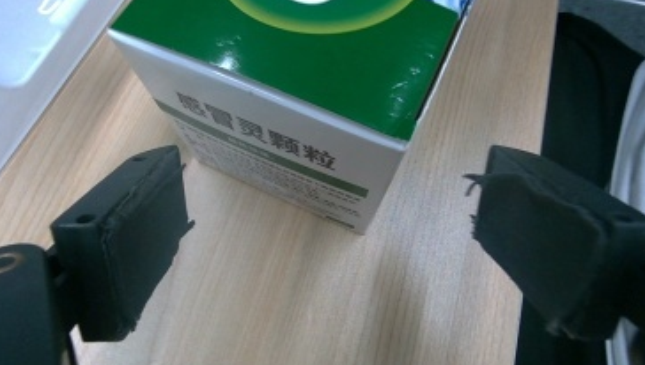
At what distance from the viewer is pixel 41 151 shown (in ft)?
0.519

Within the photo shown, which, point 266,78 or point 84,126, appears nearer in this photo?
point 266,78

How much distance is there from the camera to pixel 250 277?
0.141 metres

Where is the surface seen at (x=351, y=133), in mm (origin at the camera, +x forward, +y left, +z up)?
(79, -6, 10)

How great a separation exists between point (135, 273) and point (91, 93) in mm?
130

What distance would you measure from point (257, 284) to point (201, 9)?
9.4 cm

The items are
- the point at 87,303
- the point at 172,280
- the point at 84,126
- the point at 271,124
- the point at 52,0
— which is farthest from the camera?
the point at 84,126

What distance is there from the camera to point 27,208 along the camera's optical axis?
0.490ft

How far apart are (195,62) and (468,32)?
14.4cm

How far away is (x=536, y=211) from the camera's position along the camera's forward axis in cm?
7.9

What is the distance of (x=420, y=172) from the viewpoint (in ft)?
0.512

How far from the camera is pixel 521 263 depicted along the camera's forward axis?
8.5cm

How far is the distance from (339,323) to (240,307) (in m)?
0.036

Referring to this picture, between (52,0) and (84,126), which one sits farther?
(84,126)

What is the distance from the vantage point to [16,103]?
0.546 ft

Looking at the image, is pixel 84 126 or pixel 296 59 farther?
pixel 84 126

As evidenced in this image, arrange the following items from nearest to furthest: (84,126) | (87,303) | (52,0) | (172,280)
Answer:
(87,303) → (52,0) → (172,280) → (84,126)

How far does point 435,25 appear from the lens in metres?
0.086

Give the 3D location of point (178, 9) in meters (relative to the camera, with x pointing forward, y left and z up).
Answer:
(0.087, 0.034, 0.040)

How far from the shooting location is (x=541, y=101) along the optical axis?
0.553 ft

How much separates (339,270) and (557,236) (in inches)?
3.18

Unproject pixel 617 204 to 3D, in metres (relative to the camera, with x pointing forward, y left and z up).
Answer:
(0.070, -0.052, -0.004)

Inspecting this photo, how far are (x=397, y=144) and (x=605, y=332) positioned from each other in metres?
0.051
